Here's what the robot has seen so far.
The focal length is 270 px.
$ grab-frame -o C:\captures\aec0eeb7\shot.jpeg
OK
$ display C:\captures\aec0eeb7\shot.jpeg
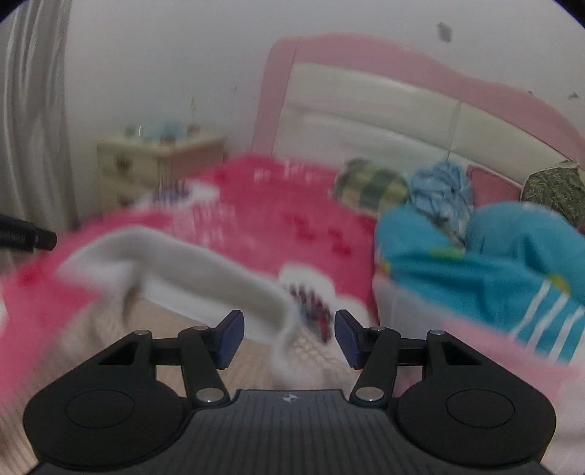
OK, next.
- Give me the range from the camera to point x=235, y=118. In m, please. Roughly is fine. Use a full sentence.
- The distance between the camera and point x=235, y=118 comes out to 1.09 m.
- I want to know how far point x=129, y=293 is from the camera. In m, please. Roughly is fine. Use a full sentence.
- Point x=129, y=293 lies at roughly 0.33 m from the camera.
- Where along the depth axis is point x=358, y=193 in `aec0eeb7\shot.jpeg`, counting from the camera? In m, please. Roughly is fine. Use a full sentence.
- As far as I can tell, point x=358, y=193 in `aec0eeb7\shot.jpeg` is 0.72 m from the camera.
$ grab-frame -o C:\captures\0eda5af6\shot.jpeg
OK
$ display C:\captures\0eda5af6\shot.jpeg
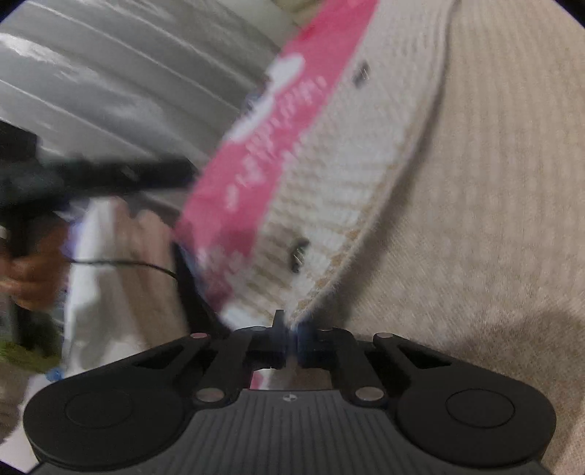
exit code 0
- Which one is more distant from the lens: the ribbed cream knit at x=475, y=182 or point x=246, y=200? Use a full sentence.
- For the ribbed cream knit at x=475, y=182 versus point x=246, y=200, the deeper object is point x=246, y=200.
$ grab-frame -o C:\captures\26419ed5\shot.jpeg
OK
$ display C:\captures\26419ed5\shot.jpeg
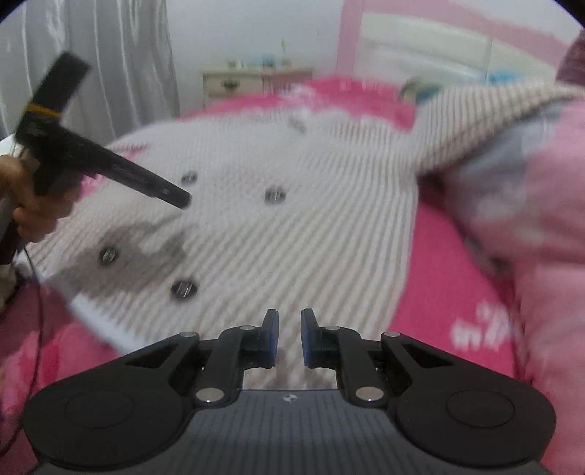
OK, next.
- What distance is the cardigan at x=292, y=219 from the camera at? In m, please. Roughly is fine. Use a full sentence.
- Relative to the camera, the cardigan at x=292, y=219 sits at a depth of 0.32 m.
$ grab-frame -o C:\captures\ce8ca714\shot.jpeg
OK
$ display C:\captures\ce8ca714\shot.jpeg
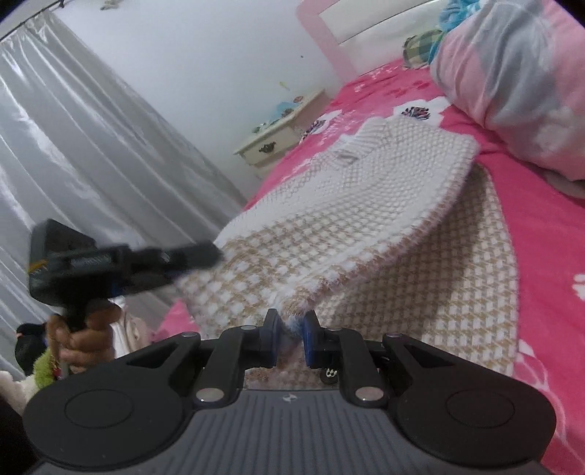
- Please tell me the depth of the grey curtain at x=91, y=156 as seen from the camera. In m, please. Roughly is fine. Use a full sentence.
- The distance from the camera to the grey curtain at x=91, y=156 is 1.14 m.
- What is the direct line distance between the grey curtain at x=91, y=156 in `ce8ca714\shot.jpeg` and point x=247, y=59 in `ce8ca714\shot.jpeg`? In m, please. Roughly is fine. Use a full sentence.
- Between the grey curtain at x=91, y=156 in `ce8ca714\shot.jpeg` and point x=247, y=59 in `ce8ca714\shot.jpeg`, the distance is 1.04 m.
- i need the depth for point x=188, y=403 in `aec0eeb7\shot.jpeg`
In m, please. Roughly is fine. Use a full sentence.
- The distance between the lens and point x=188, y=403 in `aec0eeb7\shot.jpeg` is 0.05 m.
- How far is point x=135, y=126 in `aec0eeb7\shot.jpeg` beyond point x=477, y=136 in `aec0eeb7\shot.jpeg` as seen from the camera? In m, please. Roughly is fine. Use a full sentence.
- Along the optical axis, point x=135, y=126 in `aec0eeb7\shot.jpeg` is offset behind point x=477, y=136 in `aec0eeb7\shot.jpeg` by 0.37 m.
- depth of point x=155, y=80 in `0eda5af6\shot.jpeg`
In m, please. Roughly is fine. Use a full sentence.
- The depth of point x=155, y=80 in `0eda5af6\shot.jpeg` is 0.90 m.
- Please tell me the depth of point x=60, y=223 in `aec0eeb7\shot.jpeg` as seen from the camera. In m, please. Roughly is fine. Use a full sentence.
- The image puts point x=60, y=223 in `aec0eeb7\shot.jpeg` at a depth of 0.94 m.
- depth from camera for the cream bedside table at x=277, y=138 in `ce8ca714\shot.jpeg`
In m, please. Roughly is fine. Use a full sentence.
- The distance between the lens and the cream bedside table at x=277, y=138 in `ce8ca714\shot.jpeg` is 1.35 m.
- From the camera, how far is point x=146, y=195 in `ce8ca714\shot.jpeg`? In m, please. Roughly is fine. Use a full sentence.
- The distance between the camera and point x=146, y=195 in `ce8ca714\shot.jpeg` comes out to 1.35 m.
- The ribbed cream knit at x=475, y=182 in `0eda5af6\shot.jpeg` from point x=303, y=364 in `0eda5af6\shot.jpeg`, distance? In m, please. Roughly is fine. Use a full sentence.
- Point x=303, y=364 in `0eda5af6\shot.jpeg` lies at a distance from the ribbed cream knit at x=475, y=182 in `0eda5af6\shot.jpeg` of about 0.15 m.
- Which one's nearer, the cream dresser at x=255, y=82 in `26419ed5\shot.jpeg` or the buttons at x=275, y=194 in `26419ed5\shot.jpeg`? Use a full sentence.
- Between the cream dresser at x=255, y=82 in `26419ed5\shot.jpeg` and the buttons at x=275, y=194 in `26419ed5\shot.jpeg`, the one closer to the camera is the buttons.
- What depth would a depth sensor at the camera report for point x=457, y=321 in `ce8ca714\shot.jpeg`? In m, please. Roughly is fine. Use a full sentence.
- The z-distance from the camera to point x=457, y=321 in `ce8ca714\shot.jpeg` is 0.19 m.
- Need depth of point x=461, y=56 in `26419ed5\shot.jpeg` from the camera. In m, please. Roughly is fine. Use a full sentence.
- The z-distance from the camera to point x=461, y=56 in `26419ed5\shot.jpeg` is 0.76 m.
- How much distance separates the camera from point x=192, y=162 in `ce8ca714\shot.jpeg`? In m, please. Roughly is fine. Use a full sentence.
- Point x=192, y=162 in `ce8ca714\shot.jpeg` sits 1.54 m from the camera.
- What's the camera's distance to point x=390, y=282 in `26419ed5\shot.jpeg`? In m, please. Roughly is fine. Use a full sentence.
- From the lens, point x=390, y=282 in `26419ed5\shot.jpeg` is about 0.25 m away.
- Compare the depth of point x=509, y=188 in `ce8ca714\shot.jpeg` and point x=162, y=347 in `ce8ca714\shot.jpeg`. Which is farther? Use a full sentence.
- Comparing point x=162, y=347 in `ce8ca714\shot.jpeg` and point x=509, y=188 in `ce8ca714\shot.jpeg`, the more distant object is point x=509, y=188 in `ce8ca714\shot.jpeg`.
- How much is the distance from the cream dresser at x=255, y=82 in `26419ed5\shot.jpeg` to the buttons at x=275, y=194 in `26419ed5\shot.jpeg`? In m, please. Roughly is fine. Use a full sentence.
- Measured point to point, the cream dresser at x=255, y=82 in `26419ed5\shot.jpeg` and the buttons at x=275, y=194 in `26419ed5\shot.jpeg` are 1.08 m apart.
